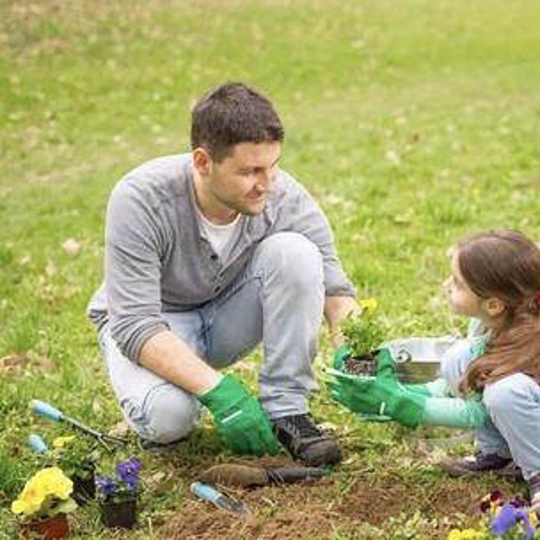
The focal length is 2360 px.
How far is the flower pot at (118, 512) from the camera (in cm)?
626.2
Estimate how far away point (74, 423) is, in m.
7.238
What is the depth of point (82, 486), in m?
6.480
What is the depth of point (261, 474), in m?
6.824
